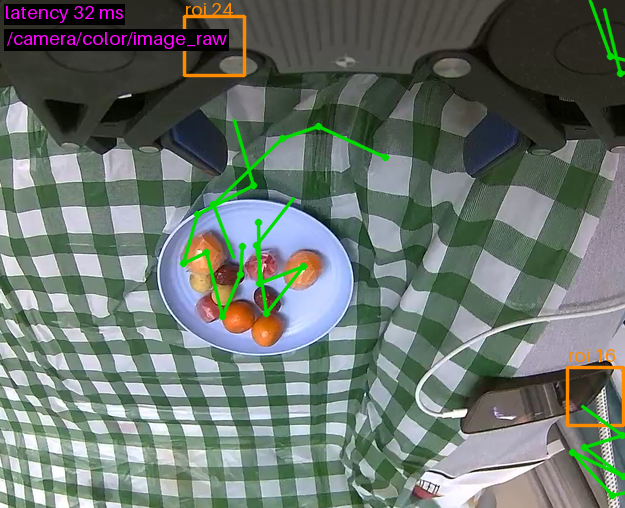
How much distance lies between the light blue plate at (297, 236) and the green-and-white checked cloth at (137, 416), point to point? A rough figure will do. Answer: approximately 43 cm
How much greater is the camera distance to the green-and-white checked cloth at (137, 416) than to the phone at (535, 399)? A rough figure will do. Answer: approximately 23 cm
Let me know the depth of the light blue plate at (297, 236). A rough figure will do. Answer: approximately 35 cm
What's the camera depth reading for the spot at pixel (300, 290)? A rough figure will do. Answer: approximately 39 cm
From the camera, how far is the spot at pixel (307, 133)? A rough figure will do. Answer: approximately 29 cm
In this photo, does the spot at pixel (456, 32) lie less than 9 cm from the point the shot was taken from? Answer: yes
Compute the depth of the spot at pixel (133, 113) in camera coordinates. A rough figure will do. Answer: approximately 8 cm
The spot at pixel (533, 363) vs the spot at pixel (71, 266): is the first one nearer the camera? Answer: yes
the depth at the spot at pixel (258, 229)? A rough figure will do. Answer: approximately 34 cm
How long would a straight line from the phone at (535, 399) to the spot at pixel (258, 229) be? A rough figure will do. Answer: approximately 31 cm
